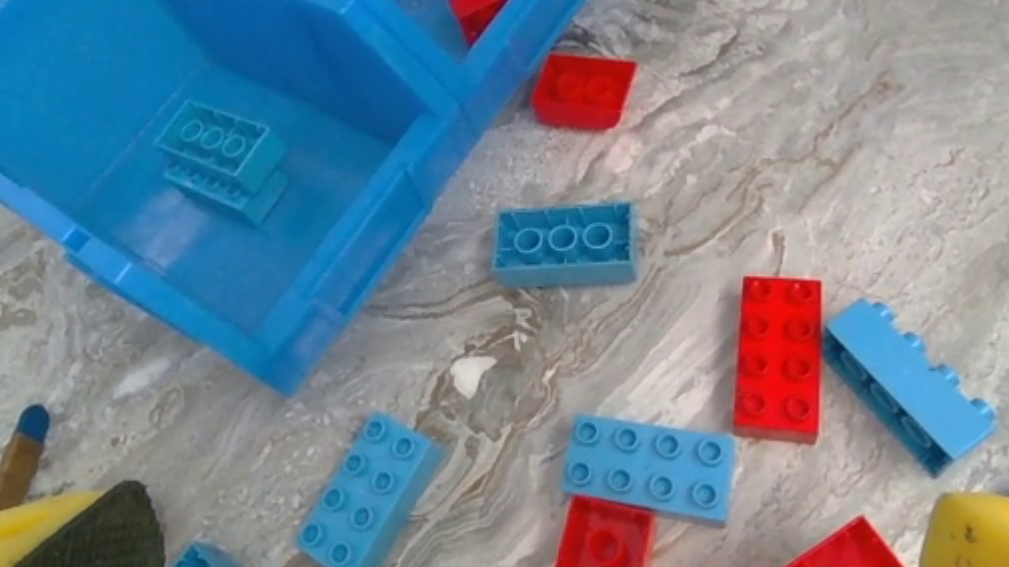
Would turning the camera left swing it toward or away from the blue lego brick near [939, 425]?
Away from
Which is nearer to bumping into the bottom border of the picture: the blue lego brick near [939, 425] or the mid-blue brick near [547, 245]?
The blue lego brick
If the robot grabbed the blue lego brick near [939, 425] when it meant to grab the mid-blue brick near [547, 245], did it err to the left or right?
Right
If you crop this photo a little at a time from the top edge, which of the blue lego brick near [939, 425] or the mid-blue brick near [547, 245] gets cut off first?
The mid-blue brick
